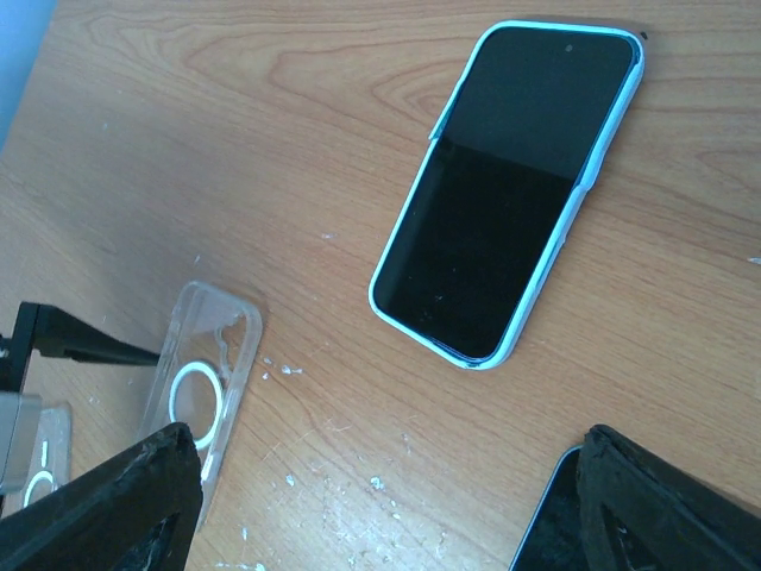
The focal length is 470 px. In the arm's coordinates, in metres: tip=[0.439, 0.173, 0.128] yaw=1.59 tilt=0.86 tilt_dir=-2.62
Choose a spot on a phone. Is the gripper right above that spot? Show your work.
Phone: at (524, 130)
Going straight down, the gripper lands at: (529, 418)
Offset right in the image ≈ 0.013 m
Offset up in the image ≈ 0.121 m
Image right, in the arm's axes = (cos(yaw), sin(yaw)) = (cos(1.59), sin(1.59)) = (-0.019, 1.000)
Image up, in the arm's axes = (-sin(yaw), cos(yaw)) = (-1.000, -0.019)
Move = offset right × image right + offset up × image up = 0.013 × (-0.019, 1.000) + 0.121 × (-1.000, -0.019) = (-0.121, 0.011) m
Goal = tip + move = (0.439, 0.173) + (-0.121, 0.011) = (0.318, 0.184) m
Length of the move = √((-0.121)² + 0.011²) = 0.121 m
Lined up (within 0.02 m)? 0.121 ≥ 0.02, so no
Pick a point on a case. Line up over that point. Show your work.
Case: at (585, 181)
Going straight down, the gripper lands at: (529, 418)
Offset right in the image ≈ 0.035 m
Offset up in the image ≈ 0.091 m
Image right, in the arm's axes = (cos(yaw), sin(yaw)) = (cos(1.59), sin(1.59)) = (-0.019, 1.000)
Image up, in the arm's axes = (-sin(yaw), cos(yaw)) = (-1.000, -0.019)
Move = offset right × image right + offset up × image up = 0.035 × (-0.019, 1.000) + 0.091 × (-1.000, -0.019) = (-0.092, 0.033) m
Goal = tip + move = (0.439, 0.173) + (-0.092, 0.033) = (0.347, 0.206) m
Length of the move = √((-0.092)² + 0.033²) = 0.098 m
Lined up before the move (within 0.02 m)? 0.098 ≥ 0.02, so no
